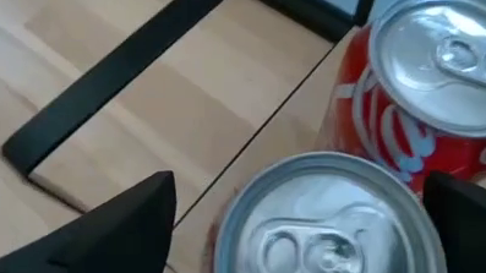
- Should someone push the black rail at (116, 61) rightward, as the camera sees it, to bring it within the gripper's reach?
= yes
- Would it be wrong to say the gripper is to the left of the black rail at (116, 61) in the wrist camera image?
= yes
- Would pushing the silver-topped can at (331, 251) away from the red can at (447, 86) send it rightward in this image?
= no
